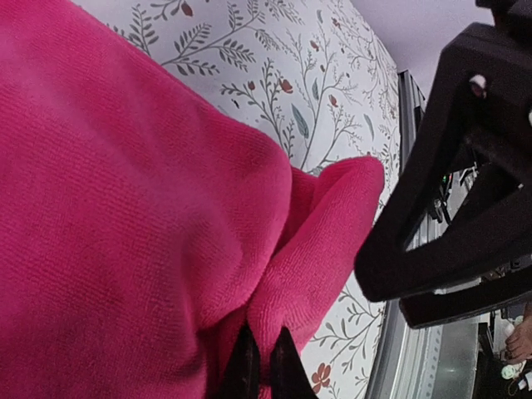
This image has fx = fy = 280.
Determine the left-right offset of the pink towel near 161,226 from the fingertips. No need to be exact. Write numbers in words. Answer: left: three centimetres
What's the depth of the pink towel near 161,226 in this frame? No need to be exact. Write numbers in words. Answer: seven centimetres
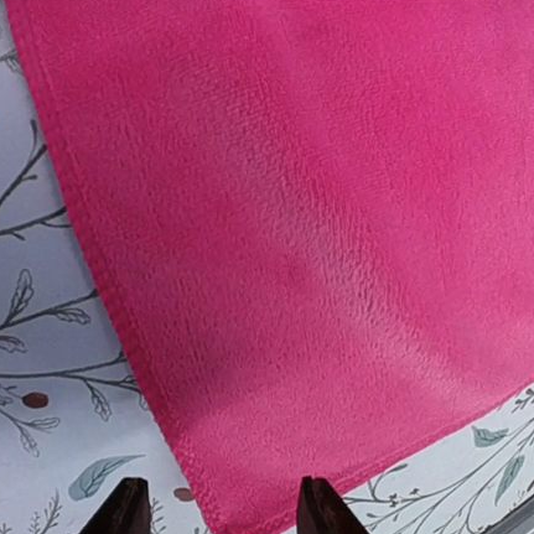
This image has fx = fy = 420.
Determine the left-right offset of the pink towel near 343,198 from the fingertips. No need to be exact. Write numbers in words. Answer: right: three centimetres
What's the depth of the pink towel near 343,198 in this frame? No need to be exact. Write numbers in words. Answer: eleven centimetres
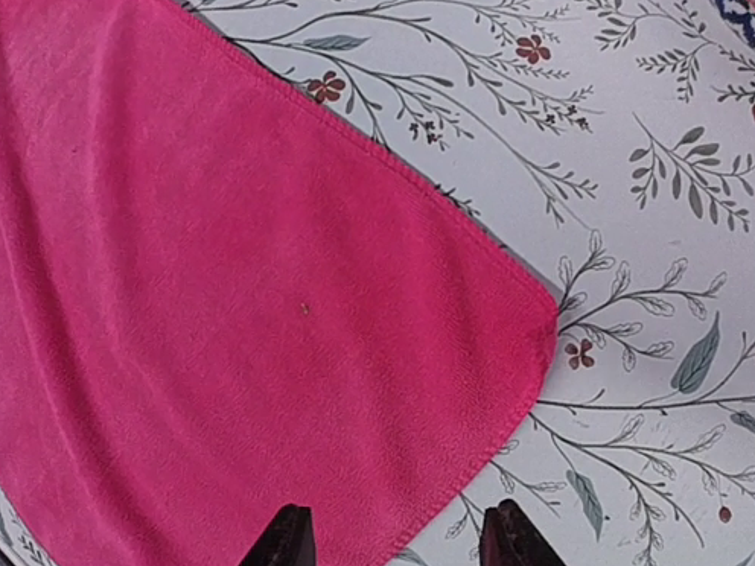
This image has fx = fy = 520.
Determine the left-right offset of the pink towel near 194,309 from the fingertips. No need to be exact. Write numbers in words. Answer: left: nine centimetres
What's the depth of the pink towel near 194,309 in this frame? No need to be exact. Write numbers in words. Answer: twenty-two centimetres
